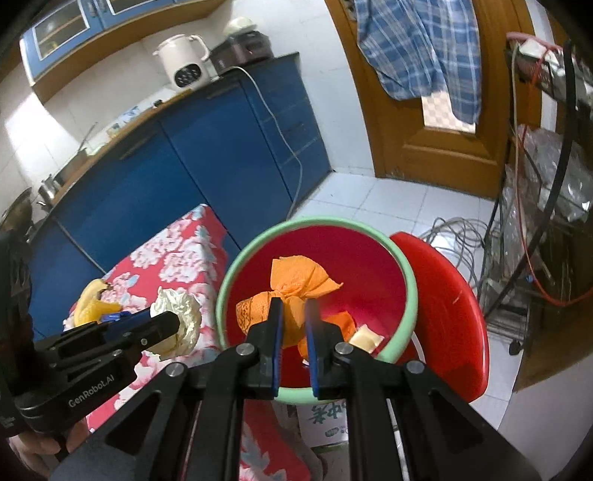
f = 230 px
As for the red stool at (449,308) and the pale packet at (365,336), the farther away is the pale packet.
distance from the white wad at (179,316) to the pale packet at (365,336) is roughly 36.3 centimetres
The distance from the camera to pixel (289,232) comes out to 34.2 centimetres.
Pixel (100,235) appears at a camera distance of 53.8 centimetres.
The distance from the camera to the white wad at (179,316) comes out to 15.6 centimetres.
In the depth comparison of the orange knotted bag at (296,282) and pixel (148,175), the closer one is the orange knotted bag at (296,282).
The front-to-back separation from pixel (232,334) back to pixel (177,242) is 13.2 centimetres.
